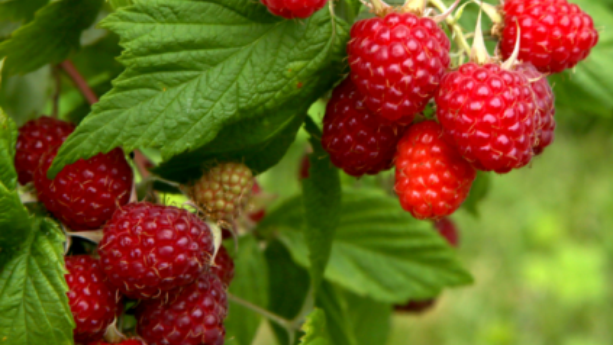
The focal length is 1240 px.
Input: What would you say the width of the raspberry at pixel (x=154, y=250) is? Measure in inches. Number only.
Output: 0.8
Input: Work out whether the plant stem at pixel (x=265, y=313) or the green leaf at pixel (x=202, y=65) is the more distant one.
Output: plant stem
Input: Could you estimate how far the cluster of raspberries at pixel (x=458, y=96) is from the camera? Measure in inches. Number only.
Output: 8.9
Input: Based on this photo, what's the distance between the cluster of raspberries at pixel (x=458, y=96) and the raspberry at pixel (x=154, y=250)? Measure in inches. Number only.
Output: 2.4
